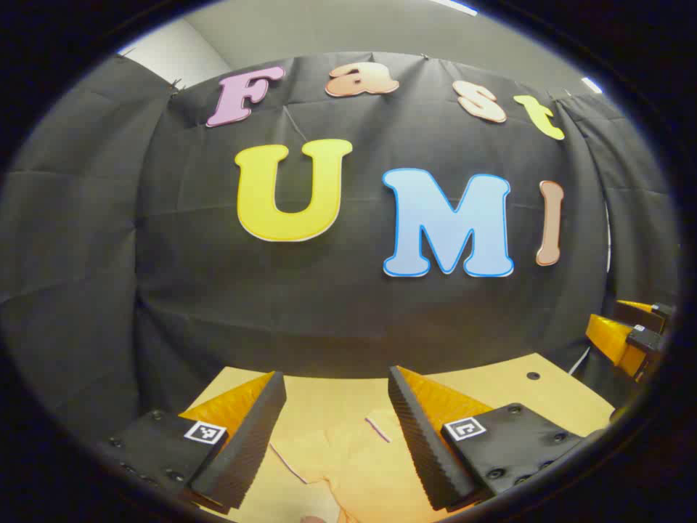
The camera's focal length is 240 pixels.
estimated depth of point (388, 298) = 25 inches
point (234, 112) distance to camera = 26 inches
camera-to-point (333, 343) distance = 25 inches
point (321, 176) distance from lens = 25 inches
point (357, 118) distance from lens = 26 inches
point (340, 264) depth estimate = 25 inches
